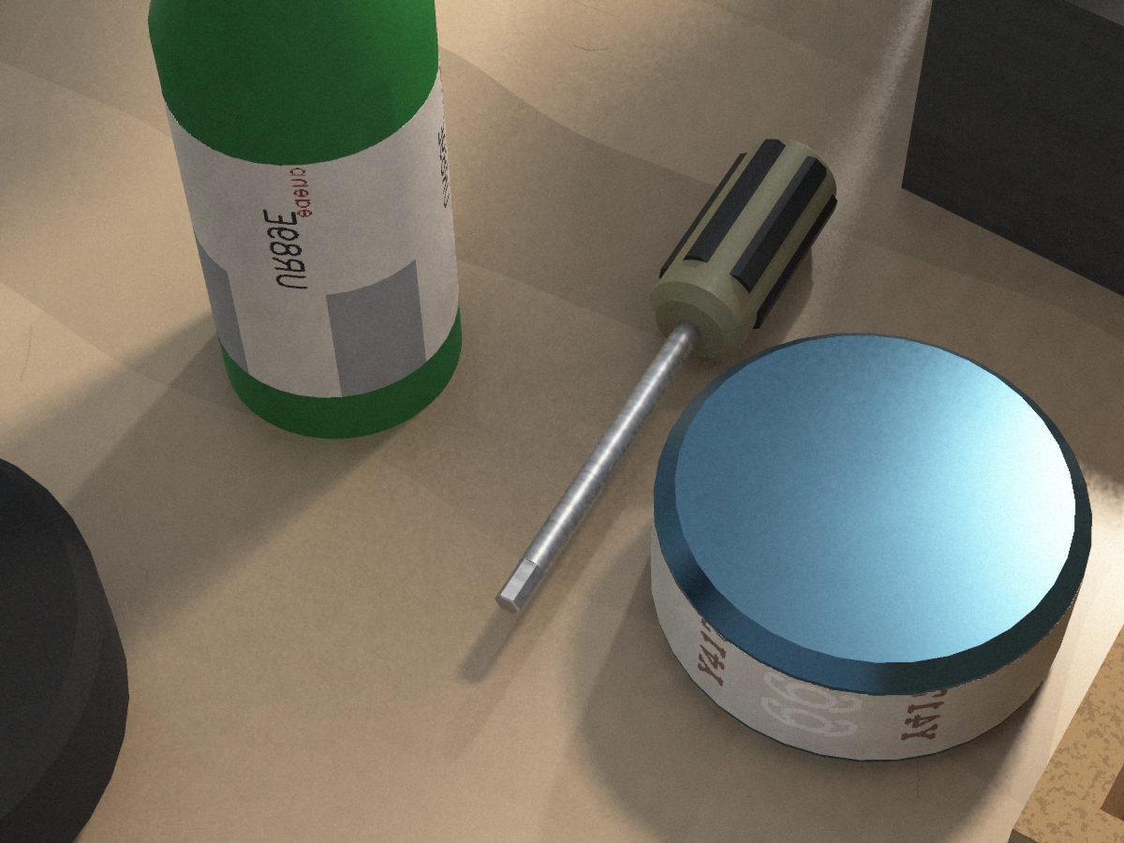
Query: When you look at this photo, can you tell me which of the two, the surface at (350, 428) or the surface at (542, 73), is positioned farther away from the camera that took it?
Result: The surface at (542, 73)
Query: What's the z-distance of the screwdriver located at (702, 309) from the camera (inches)?
Result: 17.9 in
Query: How far does the camera sit from the can located at (866, 545) (inches)?
Result: 15.8 in
Query: The surface at (722, 192): more than 40 in from the lens or not?
Result: Nope
Query: Depth of the surface at (819, 688) from the viewer (inches)?
Result: 15.3 in
Query: Is the surface at (1030, 66) nearer to the point the photo was taken from than the surface at (765, 667)?
Result: Nope
Query: What is the distance between the camera and the surface at (17, 675) (inches)?
Result: 15.2 in
